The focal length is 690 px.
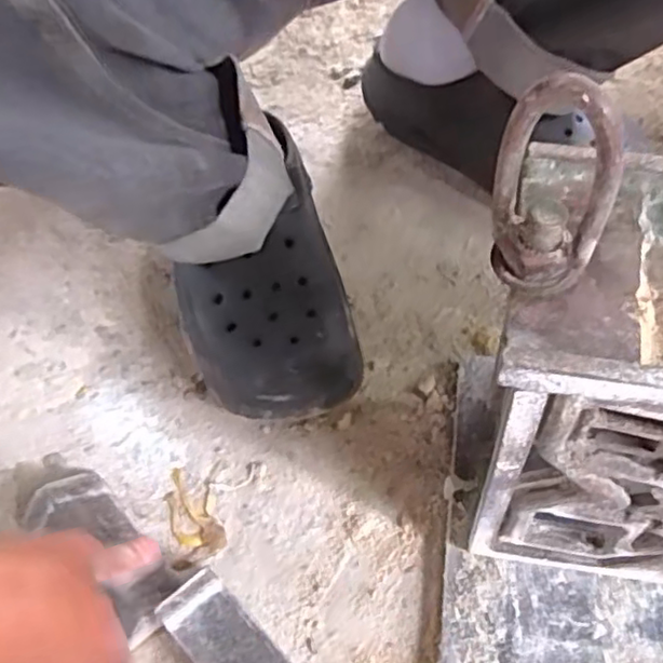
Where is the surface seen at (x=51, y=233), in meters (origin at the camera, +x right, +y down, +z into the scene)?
(-0.222, -0.073, 0.610)

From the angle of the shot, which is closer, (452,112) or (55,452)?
(55,452)

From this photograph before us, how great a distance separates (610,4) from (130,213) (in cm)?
33.5

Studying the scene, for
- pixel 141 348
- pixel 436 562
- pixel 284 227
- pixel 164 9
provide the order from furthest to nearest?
pixel 141 348
pixel 284 227
pixel 436 562
pixel 164 9

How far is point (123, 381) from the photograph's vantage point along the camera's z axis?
0.532 metres

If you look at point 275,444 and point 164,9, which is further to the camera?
point 275,444

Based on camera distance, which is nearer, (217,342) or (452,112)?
(217,342)

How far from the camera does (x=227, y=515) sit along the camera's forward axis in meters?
0.463

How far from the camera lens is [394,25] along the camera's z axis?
585mm

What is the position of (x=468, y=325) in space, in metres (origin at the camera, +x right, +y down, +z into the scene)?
(0.109, -0.003, 0.542)

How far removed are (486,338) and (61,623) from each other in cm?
35.0

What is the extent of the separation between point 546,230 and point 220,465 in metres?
0.309

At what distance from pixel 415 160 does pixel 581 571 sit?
0.383m

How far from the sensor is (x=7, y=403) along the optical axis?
0.530 meters

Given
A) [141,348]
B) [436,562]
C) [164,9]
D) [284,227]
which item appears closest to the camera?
[164,9]

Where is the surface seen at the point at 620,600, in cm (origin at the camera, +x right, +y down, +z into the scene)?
(18.2, 17.0, 40.2)

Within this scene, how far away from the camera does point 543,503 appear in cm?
35.0

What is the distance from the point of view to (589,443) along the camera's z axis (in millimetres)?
301

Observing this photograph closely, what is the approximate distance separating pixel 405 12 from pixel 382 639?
0.465 meters

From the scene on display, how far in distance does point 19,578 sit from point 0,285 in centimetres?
34.1

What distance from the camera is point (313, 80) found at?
2.296ft

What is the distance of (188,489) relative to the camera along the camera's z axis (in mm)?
477

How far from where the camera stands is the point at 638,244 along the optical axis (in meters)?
0.281
